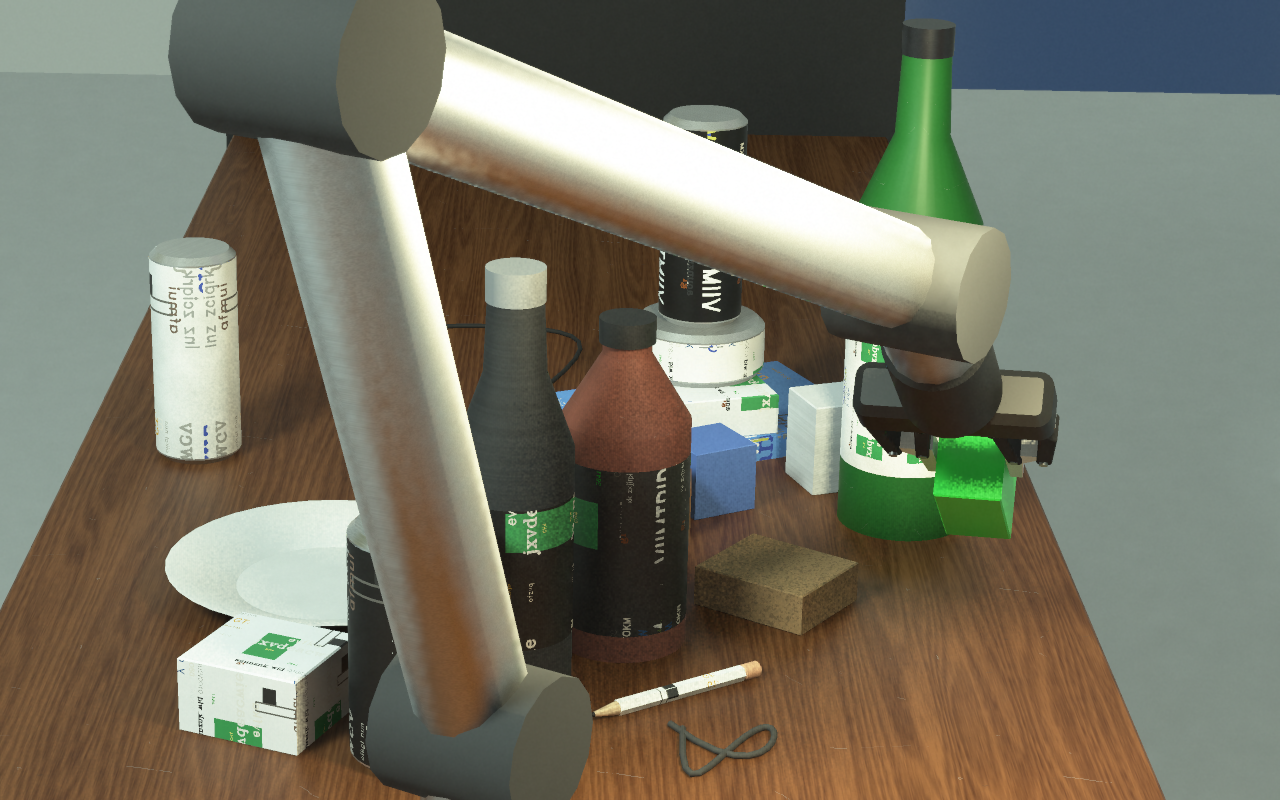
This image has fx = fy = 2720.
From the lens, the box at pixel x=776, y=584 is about 4.9 feet away.
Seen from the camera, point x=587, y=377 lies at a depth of 4.6 feet.
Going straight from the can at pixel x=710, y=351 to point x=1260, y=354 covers 9.2 feet.
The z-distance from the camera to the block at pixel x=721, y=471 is 5.3 feet.
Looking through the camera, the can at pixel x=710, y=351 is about 5.6 feet away.
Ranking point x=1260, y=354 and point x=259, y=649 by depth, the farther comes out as point x=1260, y=354.
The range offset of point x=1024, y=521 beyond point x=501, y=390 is 1.0 feet.
